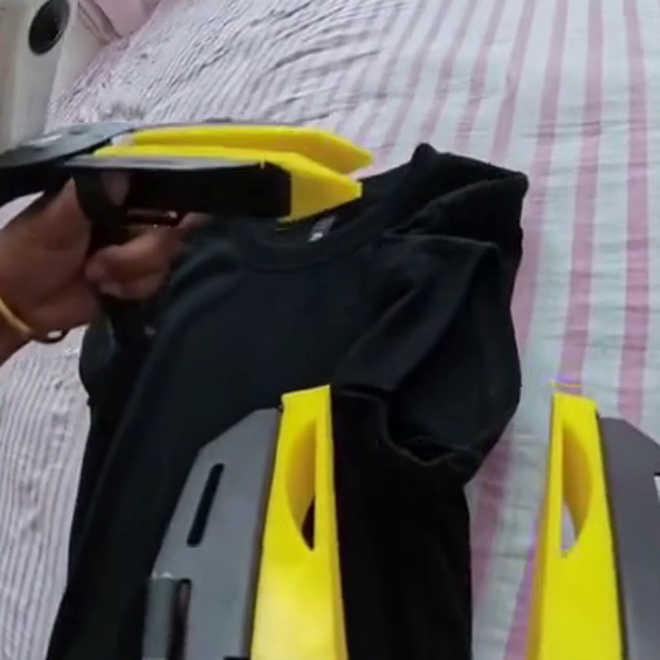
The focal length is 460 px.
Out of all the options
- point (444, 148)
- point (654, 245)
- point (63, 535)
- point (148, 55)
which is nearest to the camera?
point (654, 245)

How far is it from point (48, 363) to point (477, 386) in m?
0.78

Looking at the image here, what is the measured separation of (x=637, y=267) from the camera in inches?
10.41

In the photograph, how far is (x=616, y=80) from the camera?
1.119ft

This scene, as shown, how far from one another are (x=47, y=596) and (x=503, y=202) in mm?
745

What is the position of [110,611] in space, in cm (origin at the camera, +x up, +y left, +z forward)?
(-28.6, 25.5, 42.2)

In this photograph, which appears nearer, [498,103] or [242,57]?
[498,103]

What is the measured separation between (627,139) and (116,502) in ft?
1.98

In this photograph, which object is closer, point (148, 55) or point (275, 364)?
point (275, 364)

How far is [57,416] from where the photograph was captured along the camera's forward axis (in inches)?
26.61

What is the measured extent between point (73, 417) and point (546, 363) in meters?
0.65

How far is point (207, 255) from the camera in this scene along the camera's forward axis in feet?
1.72

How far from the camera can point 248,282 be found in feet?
1.54

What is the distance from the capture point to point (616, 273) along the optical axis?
27.2cm

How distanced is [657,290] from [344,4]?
0.72 m

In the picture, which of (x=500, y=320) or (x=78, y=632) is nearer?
(x=500, y=320)

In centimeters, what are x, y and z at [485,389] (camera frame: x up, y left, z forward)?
(-3.6, -9.6, 27.3)

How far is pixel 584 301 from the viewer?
277 millimetres

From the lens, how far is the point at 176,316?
515 mm

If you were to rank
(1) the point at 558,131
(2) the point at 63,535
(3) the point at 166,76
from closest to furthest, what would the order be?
(1) the point at 558,131 < (2) the point at 63,535 < (3) the point at 166,76

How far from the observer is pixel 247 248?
19.43 inches

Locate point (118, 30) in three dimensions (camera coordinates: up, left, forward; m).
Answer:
(1.284, 0.969, 1.727)

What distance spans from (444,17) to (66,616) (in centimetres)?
88.0
